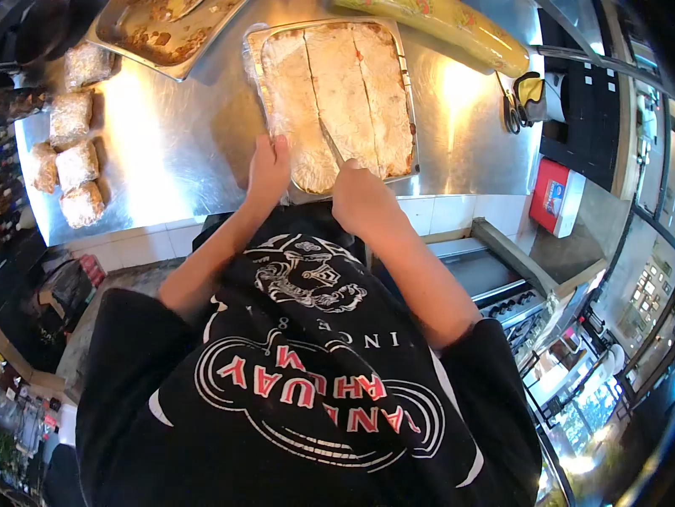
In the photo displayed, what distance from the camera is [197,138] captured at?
42.4cm

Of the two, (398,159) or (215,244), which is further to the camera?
(398,159)

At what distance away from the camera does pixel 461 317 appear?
0.273 metres

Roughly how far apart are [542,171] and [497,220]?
0.643 meters

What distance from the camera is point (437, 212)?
1.578 meters

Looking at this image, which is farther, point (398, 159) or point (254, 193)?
point (398, 159)

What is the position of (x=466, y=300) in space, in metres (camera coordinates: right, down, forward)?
(0.156, 0.056, 0.283)

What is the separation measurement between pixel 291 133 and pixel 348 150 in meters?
0.108

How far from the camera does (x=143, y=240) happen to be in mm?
1169

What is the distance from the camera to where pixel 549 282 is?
3.849ft

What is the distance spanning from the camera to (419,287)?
276 mm

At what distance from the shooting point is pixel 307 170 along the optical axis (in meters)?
0.443

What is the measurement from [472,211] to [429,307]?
1751 mm

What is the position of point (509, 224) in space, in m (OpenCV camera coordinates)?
(1.507, -0.247, 1.894)

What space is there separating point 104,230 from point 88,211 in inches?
3.97

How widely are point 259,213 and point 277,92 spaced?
200mm

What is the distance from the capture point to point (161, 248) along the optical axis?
48.76 inches

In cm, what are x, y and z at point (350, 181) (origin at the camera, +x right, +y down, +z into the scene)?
(1.6, -8.5, 29.8)

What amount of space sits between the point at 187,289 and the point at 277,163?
221 millimetres

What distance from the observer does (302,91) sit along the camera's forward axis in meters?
0.369
